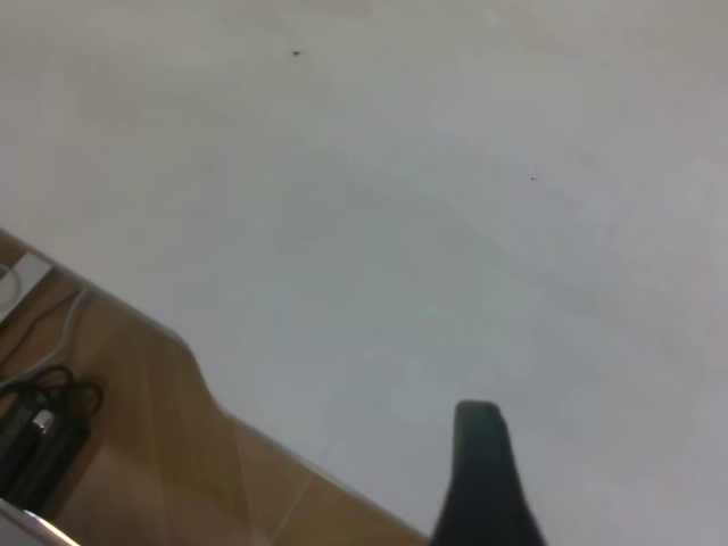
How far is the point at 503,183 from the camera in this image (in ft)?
1.694

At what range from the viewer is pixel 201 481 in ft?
4.109

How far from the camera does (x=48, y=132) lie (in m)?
0.518

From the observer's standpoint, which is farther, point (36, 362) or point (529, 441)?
point (36, 362)

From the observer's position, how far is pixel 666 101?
56.0 cm

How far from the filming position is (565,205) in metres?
0.510

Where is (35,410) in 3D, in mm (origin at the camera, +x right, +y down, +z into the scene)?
(-578, 236, 1254)

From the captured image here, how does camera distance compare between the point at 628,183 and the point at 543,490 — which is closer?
the point at 543,490

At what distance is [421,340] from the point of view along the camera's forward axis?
1.495 feet

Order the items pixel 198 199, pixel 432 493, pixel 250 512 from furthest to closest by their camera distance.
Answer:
pixel 250 512 > pixel 198 199 > pixel 432 493

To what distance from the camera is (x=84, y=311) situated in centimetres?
139.9

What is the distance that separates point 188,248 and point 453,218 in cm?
18.9

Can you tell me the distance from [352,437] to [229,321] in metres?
0.111

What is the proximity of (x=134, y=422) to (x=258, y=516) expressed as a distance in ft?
0.969

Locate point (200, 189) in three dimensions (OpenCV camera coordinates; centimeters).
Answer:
(-11.3, -6.5, 50.1)

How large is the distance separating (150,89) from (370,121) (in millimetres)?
172

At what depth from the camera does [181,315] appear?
45.6 centimetres

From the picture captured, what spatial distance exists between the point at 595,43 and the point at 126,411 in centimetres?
106.3

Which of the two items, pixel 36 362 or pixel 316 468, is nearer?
pixel 316 468

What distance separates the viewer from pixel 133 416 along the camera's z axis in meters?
1.306

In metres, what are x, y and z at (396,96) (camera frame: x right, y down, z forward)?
(0.031, -0.145, 0.550)

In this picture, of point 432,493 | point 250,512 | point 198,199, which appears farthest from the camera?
point 250,512

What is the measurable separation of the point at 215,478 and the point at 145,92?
2.893ft
